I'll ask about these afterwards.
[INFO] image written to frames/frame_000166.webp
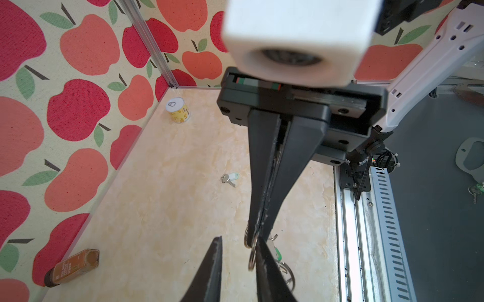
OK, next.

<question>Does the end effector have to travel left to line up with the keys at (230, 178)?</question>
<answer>yes</answer>
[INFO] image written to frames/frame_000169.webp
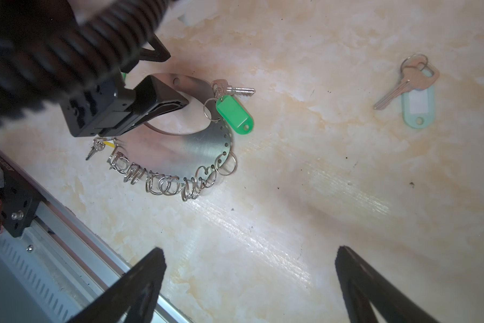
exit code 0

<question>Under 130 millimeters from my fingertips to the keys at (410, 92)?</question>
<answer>no</answer>
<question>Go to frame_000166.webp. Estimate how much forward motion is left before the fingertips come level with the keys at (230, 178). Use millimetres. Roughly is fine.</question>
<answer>That'd be 366 millimeters.</answer>
